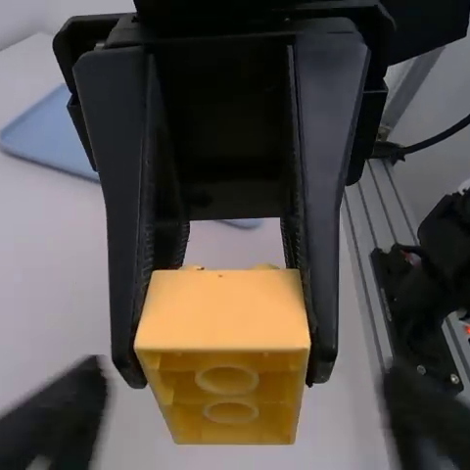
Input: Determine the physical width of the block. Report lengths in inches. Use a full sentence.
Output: For the block, the width is 1.2 inches.
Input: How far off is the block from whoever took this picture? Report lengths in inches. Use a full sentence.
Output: The distance from the camera to the block is 2.8 inches.
